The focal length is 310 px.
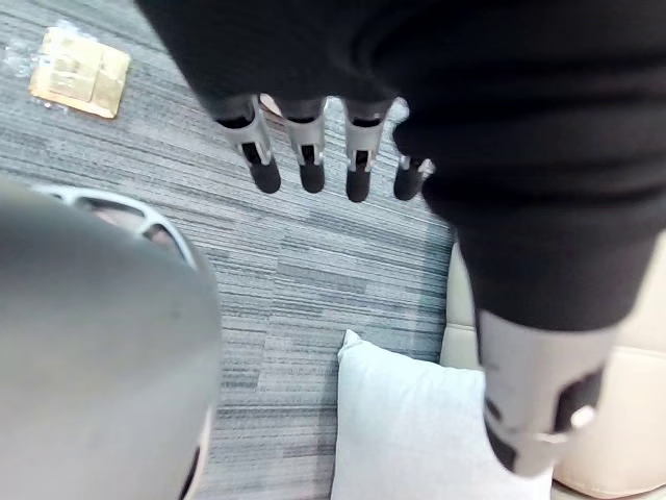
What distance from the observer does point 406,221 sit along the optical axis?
2.303 feet

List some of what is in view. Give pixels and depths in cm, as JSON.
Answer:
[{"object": "white cushion", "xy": [416, 427], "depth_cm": 49.8}, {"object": "flat brown packet", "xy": [78, 68], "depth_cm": 45.4}]

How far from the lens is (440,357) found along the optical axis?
0.726 metres

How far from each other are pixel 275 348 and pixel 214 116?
487 mm

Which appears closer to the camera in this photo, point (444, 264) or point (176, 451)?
point (176, 451)

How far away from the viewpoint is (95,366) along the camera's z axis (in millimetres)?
109

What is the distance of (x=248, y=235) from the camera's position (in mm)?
547

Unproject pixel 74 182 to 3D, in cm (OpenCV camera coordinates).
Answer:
(-38.0, -10.8, 44.7)

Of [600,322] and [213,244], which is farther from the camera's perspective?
[213,244]

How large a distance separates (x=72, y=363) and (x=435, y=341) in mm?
707

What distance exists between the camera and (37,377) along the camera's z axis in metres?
0.096

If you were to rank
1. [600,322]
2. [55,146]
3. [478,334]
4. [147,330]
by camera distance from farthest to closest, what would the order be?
[55,146] > [147,330] > [478,334] > [600,322]

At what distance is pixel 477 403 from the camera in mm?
450

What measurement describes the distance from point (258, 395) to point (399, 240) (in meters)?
0.414

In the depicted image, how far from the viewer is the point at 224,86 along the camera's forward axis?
0.097m

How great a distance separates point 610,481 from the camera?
0.420 m

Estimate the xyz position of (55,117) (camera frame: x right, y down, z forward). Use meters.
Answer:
(-0.403, -0.200, 0.441)

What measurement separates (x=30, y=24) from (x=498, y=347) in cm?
69.3
